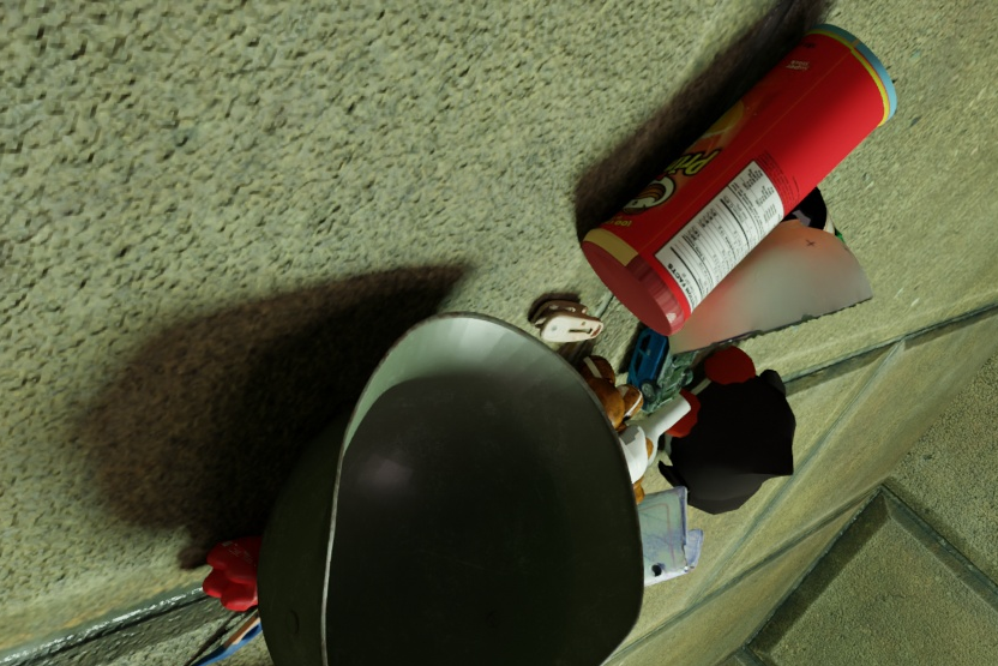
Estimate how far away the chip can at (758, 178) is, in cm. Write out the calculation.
Edge pixels: (615, 297), (867, 47)
True span parallel to the image plane: about 23.4 cm
Span in pixels = sqrt((867 - 615)^2 + (297 - 47)^2) = 355 px
Focal length: about 1100 px
Distance from the camera = focal length * true span / span in pixels = 1100 * 23.4 / 355 = 72.5 cm
